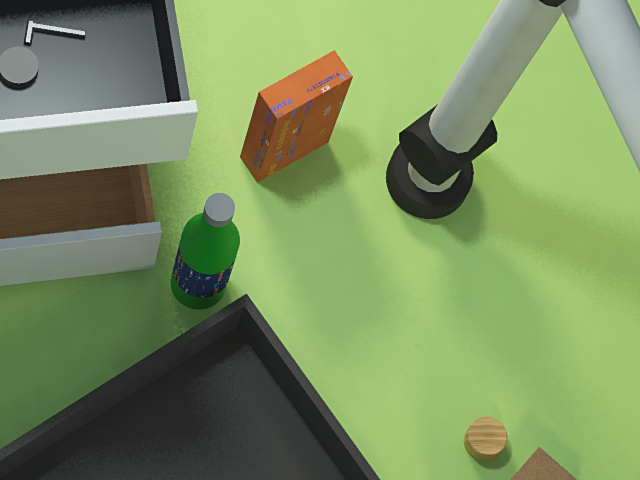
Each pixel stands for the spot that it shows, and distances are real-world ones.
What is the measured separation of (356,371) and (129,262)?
26.8cm

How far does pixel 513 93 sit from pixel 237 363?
0.45 meters

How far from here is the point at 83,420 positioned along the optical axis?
2.55m

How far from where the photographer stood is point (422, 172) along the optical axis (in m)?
2.61

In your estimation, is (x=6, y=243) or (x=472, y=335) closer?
(x=6, y=243)

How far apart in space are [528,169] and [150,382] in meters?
0.49

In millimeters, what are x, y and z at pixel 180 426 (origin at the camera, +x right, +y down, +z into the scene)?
(-146, 195, 2583)

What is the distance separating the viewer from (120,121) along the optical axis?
7.121 ft

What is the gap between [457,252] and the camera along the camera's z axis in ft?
8.85

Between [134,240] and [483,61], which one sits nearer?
[483,61]

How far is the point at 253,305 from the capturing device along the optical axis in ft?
8.41

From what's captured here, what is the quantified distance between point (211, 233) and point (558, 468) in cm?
45.1

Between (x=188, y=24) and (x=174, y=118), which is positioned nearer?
(x=174, y=118)

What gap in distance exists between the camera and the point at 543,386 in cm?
265.7

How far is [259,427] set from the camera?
259.4 cm

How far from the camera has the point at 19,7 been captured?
2313 mm

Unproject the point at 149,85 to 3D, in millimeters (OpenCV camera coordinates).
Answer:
(-159, -144, 2304)
